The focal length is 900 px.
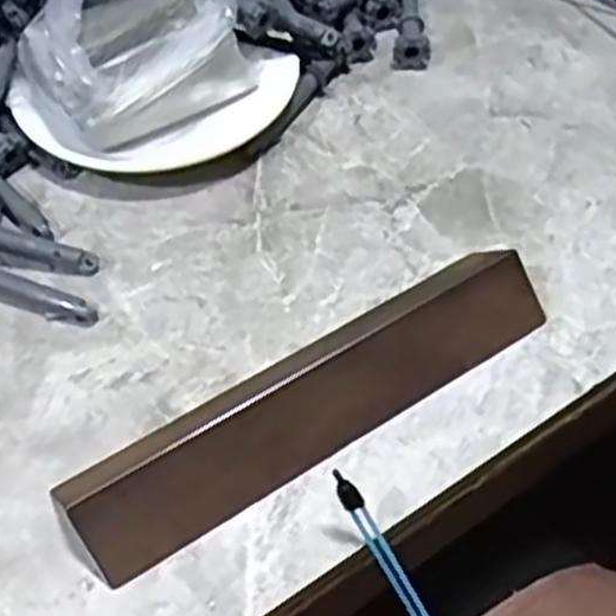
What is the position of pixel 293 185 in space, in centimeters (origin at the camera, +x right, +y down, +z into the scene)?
(-0.8, -6.3, 46.3)

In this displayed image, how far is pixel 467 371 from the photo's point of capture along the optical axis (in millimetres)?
389

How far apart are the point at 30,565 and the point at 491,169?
0.293 m

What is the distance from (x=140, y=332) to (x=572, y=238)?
0.210 meters

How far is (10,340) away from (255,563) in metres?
0.156

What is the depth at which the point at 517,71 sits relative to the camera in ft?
1.695

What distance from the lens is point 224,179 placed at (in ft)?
1.537

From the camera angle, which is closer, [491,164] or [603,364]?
[603,364]

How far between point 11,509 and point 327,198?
0.701 feet

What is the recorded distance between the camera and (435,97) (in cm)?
50.6

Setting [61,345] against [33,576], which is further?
[61,345]

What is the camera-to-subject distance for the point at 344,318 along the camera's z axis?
412mm

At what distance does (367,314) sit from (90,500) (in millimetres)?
151

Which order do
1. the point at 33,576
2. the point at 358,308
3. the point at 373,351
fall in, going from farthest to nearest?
the point at 358,308 → the point at 373,351 → the point at 33,576

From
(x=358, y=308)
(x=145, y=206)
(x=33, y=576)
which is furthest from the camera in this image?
(x=145, y=206)

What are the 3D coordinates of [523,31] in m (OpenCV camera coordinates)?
(0.128, -0.165, 0.541)

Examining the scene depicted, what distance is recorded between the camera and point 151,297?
1.378 ft

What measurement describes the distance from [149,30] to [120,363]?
196 mm

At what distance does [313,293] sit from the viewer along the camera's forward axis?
1.375 feet

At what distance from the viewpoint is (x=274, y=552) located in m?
0.341

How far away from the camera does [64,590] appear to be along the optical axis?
333 mm

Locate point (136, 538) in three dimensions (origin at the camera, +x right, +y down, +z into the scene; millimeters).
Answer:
(-64, 86, 334)

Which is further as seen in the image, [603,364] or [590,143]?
[590,143]
